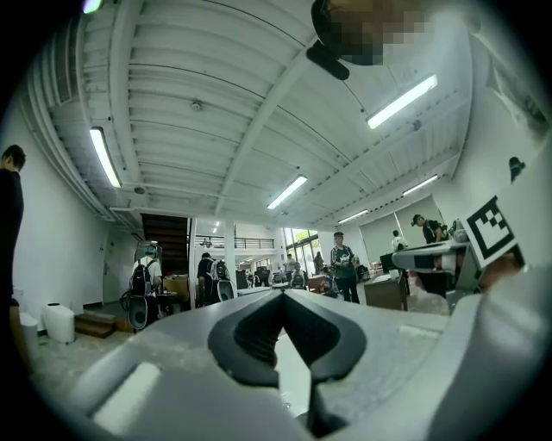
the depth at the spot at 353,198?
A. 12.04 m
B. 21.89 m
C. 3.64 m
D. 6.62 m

C. 3.64 m

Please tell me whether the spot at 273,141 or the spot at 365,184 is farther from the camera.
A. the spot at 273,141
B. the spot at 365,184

B. the spot at 365,184

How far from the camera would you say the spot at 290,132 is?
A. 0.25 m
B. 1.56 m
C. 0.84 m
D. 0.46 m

B. 1.56 m

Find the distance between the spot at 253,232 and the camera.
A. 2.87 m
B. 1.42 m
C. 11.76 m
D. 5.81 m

D. 5.81 m

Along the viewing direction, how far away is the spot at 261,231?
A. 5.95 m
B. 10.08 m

A. 5.95 m

